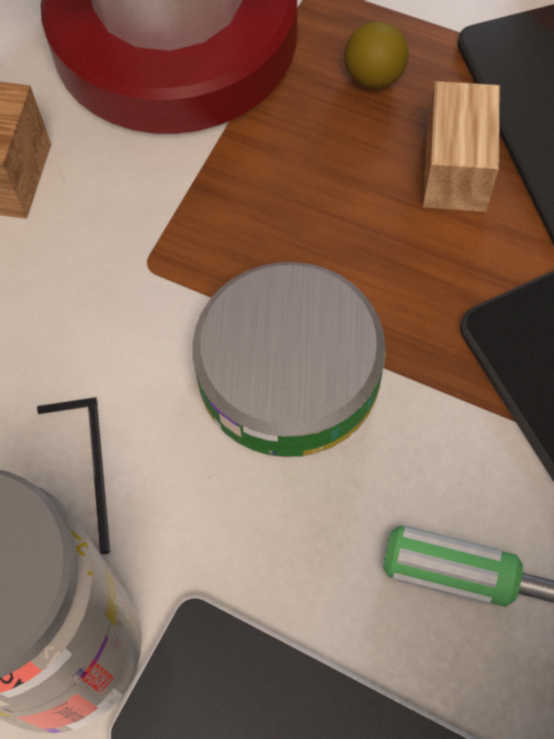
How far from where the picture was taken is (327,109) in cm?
54.4

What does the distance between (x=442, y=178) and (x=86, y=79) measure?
0.185 meters

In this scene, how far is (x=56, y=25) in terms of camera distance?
0.526m

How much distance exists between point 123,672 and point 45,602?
0.362 feet

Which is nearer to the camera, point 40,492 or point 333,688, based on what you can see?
point 40,492

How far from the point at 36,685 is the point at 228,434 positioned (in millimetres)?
166

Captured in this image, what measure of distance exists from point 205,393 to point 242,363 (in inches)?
0.80

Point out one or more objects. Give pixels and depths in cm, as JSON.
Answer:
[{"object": "screwdriver", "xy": [460, 568], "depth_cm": 41.6}, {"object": "ball", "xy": [376, 55], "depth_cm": 52.0}]

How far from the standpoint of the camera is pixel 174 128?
53.0 cm

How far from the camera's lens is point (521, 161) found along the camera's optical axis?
0.518 metres

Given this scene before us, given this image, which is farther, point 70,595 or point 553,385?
point 553,385

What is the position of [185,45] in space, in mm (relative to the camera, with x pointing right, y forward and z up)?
(-46, 518, 163)

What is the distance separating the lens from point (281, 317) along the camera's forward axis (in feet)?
1.486

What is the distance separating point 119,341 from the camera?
0.489m

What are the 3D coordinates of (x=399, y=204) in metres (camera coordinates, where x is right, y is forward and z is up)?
(0.062, 0.518, 0.083)

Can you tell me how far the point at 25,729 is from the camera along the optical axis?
1.334 ft

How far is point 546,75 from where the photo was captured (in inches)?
21.24

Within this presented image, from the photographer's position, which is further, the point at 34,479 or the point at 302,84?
the point at 302,84
